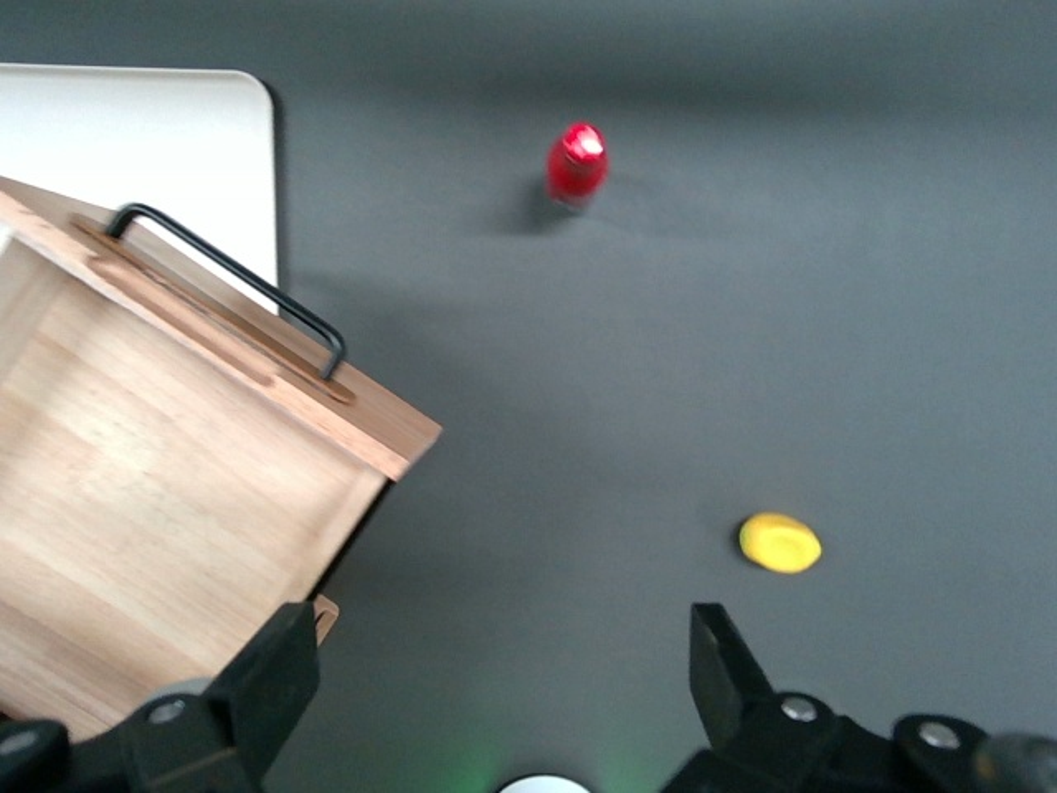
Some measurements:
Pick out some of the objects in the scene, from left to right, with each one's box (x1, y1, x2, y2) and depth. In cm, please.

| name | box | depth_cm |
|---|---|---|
| wooden drawer box | [0, 178, 439, 738] | 46.9 |
| white tray | [0, 64, 277, 284] | 63.5 |
| red bottle | [547, 122, 609, 210] | 47.2 |
| yellow oval object | [740, 512, 822, 573] | 65.7 |

